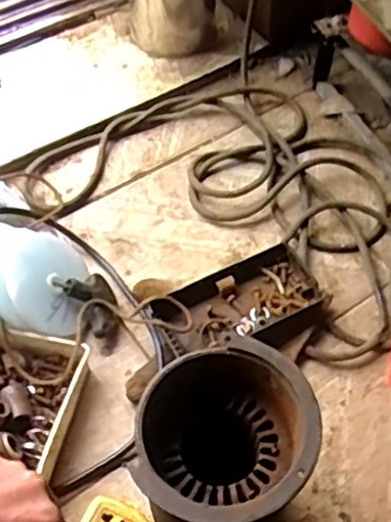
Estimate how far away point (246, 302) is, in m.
0.745
